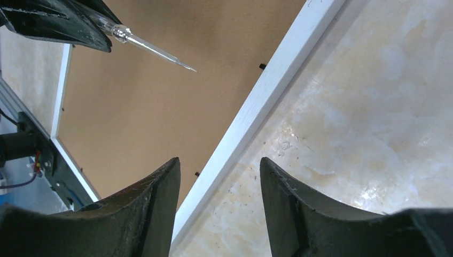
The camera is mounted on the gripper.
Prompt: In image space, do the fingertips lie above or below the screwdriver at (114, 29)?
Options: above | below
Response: below

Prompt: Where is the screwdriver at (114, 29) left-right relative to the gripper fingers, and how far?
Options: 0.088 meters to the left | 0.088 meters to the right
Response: 0.088 meters to the left

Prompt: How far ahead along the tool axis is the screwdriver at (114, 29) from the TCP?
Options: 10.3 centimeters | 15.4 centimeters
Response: 10.3 centimeters

